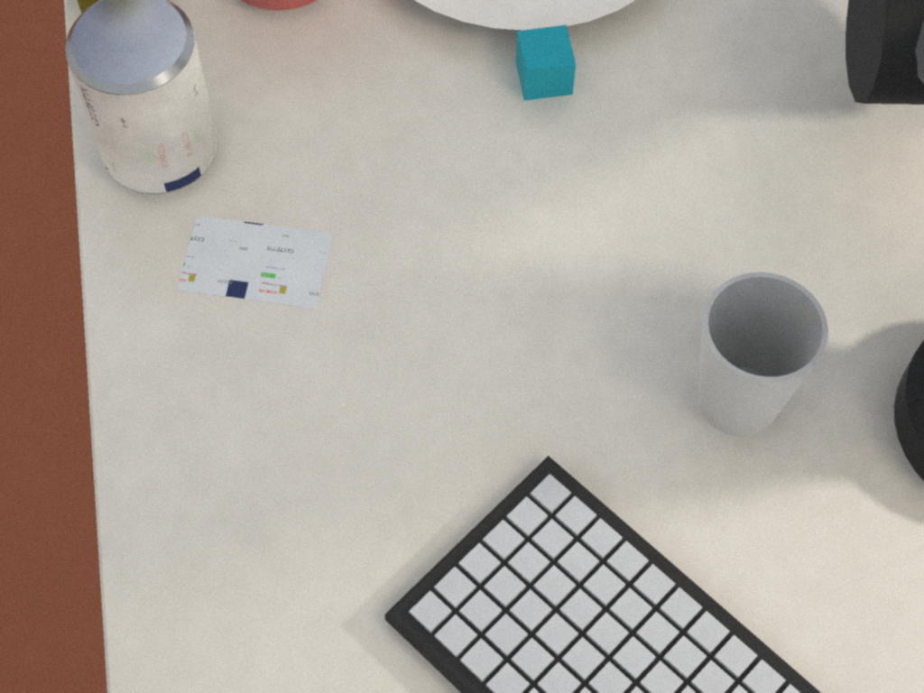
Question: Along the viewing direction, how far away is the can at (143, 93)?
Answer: 88.6 centimetres.

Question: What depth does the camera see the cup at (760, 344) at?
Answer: 89.7 centimetres.

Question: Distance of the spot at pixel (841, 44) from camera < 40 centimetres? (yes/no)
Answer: No.

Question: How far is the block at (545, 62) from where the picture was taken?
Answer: 98.8 centimetres.

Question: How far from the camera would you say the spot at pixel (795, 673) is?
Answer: 82.3 centimetres.

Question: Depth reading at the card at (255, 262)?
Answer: 95.5 centimetres.

